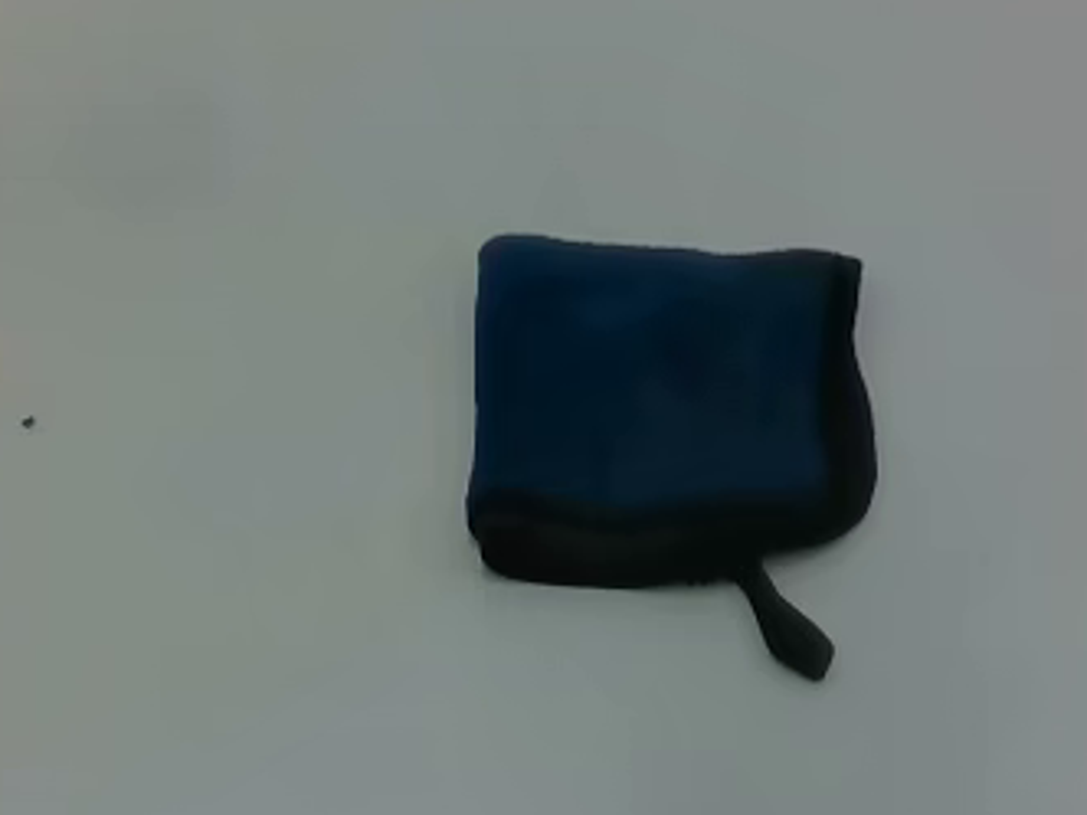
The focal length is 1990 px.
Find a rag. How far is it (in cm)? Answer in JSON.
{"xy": [659, 404], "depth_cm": 57.0}
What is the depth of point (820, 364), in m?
0.576
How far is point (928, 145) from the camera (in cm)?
64.1
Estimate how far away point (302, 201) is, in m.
0.646
